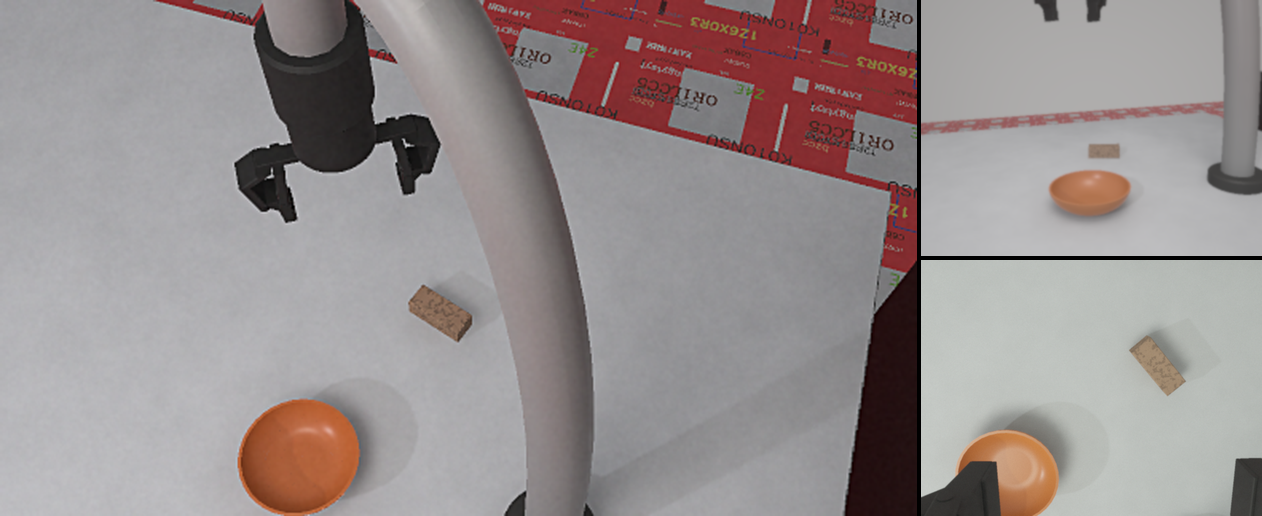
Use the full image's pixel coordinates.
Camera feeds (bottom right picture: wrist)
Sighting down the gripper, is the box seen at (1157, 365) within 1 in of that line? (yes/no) No.
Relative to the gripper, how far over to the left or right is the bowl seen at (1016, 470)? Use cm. Left: 9.7 cm.
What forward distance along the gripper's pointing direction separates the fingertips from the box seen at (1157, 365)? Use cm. 24.2 cm.
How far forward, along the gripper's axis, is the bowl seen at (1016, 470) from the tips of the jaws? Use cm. 25.8 cm.
